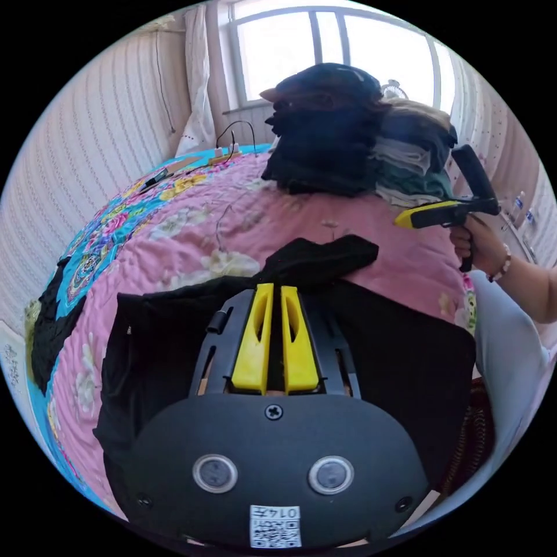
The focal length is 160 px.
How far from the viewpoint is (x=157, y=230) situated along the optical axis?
0.39m

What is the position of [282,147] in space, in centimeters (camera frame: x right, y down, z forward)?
(0.5, -39.3, 37.4)

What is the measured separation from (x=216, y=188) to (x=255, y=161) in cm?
36.5

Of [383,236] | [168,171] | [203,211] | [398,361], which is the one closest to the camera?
[398,361]

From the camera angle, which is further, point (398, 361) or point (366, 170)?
point (366, 170)

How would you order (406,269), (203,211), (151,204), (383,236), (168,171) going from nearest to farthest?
(406,269)
(383,236)
(203,211)
(151,204)
(168,171)

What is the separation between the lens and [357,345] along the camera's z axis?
7.68 inches

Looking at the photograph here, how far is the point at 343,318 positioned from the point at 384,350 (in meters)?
0.07

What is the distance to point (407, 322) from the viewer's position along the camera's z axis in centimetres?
20.0

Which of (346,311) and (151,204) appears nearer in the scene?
(346,311)

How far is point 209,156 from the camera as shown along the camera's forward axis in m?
0.95

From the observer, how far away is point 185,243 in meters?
0.34

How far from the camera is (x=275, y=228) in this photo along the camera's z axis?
0.36 meters

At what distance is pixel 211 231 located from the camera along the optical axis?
35.4 cm

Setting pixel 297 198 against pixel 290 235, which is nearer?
pixel 290 235

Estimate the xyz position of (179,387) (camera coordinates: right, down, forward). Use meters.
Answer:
(-0.146, 0.149, 0.179)

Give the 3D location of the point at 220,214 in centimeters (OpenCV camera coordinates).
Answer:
(-16.3, -18.6, 39.5)

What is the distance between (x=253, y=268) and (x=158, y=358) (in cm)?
22.7

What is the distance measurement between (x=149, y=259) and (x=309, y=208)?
43.3cm

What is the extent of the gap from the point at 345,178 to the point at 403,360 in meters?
0.45

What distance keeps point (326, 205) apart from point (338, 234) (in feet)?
0.43

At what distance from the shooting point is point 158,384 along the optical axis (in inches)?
7.07

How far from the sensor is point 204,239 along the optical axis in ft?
1.13
